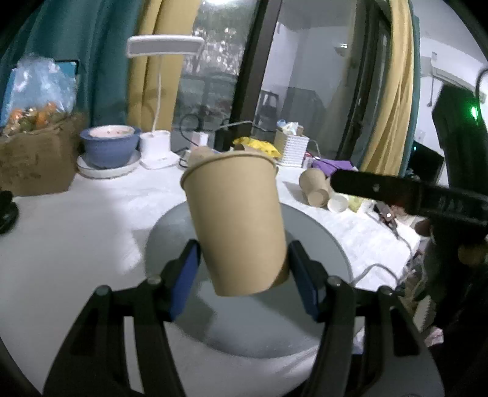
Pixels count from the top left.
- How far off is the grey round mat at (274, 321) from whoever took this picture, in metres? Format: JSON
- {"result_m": 0.168}
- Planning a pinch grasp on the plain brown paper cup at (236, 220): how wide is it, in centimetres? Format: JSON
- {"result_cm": 5.4}
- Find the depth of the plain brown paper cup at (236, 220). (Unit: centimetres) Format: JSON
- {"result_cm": 9.8}
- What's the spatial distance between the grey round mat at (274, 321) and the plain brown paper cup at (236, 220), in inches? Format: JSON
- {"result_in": 5.7}
